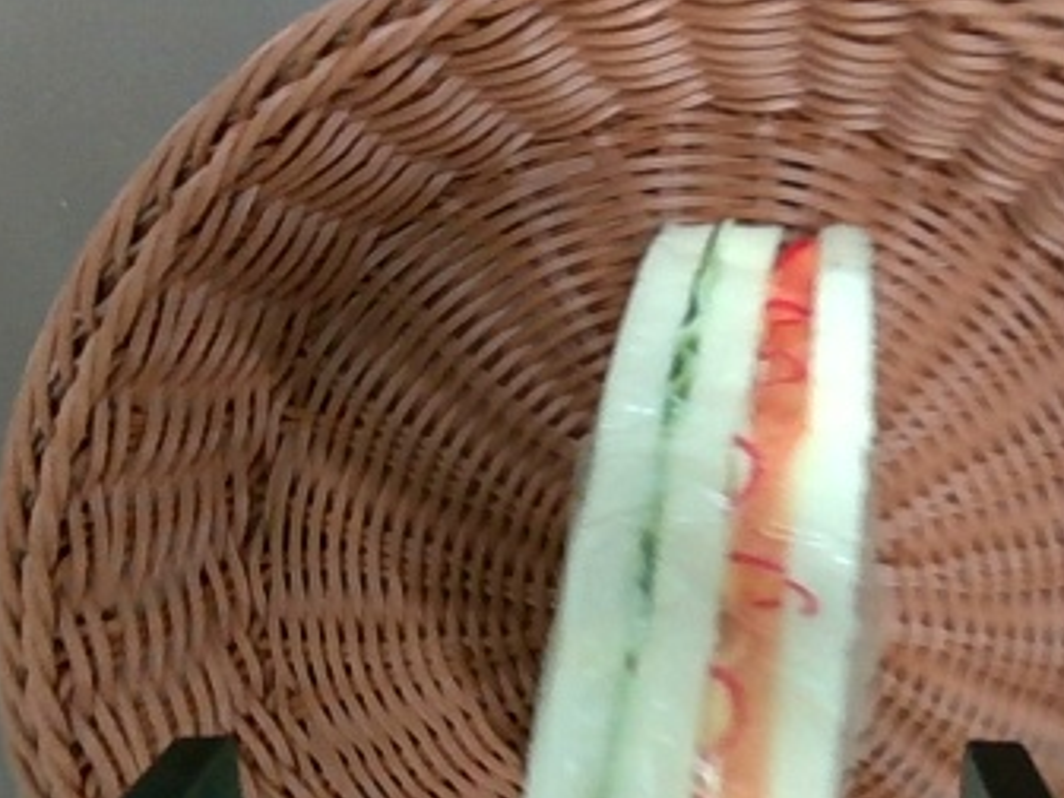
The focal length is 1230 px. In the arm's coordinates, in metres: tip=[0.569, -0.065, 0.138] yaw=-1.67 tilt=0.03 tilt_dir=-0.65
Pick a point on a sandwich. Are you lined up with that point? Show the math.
Sandwich: pixel (710, 638)
Spot straight below the gripper: (621, 664)
Error right in the picture ≈ 0.015 m
Error up in the picture ≈ 0.001 m
Picture right, in the arm's axes = (cos(yaw), sin(yaw)) = (cos(-1.67), sin(-1.67)) = (-0.099, -0.995)
Picture up, in the arm's axes = (-sin(yaw), cos(yaw)) = (0.995, -0.099)
Move = error right · picture right + error up · picture up = 0.015 · (-0.099, -0.995) + 0.001 · (0.995, -0.099) = (0.000, -0.015) m
New position = tip + move = (0.569, -0.065) + (0.000, -0.015) = (0.569, -0.080) m
Distance to move = √(0.000² + (-0.015)²) = 0.015 m
Lined up (within 0.02 m)? 0.015 < 0.02, so yes
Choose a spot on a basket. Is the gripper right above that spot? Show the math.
Basket: pixel (286, 381)
Spot straight below the gripper: (621, 664)
Error right in the picture ≈ -0.082 m
Error up in the picture ≈ 0.032 m
Picture right, in the arm's axes = (cos(yaw), sin(yaw)) = (cos(-1.67), sin(-1.67)) = (-0.099, -0.995)
Picture up, in the arm's axes = (-sin(yaw), cos(yaw)) = (0.995, -0.099)
Move = error right · picture right + error up · picture up = -0.082 · (-0.099, -0.995) + 0.032 · (0.995, -0.099) = (0.040, 0.078) m
New position = tip + move = (0.569, -0.065) + (0.040, 0.078) = (0.609, 0.013) m
Distance to move = √(0.040² + 0.078²) = 0.088 m
Lined up (within 0.02 m)? 0.088 ≥ 0.02, so no
